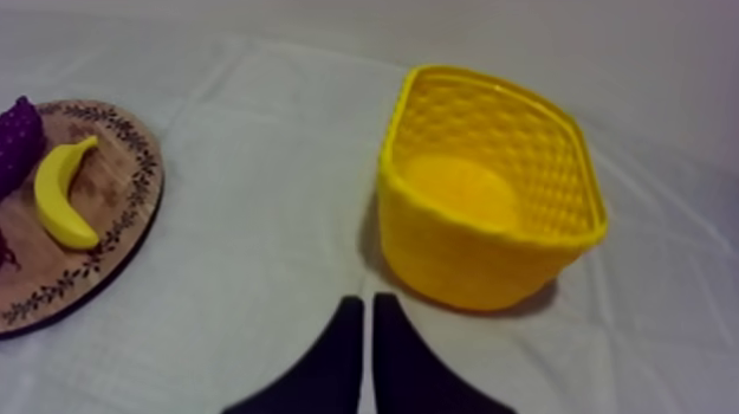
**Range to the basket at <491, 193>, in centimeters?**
47.3 cm

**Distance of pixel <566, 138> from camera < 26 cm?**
no

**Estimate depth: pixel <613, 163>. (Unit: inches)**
22.3 in

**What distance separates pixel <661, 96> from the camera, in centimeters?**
59.4 cm

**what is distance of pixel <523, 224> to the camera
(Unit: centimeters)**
44.3 cm

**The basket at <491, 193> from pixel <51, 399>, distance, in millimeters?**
443 mm

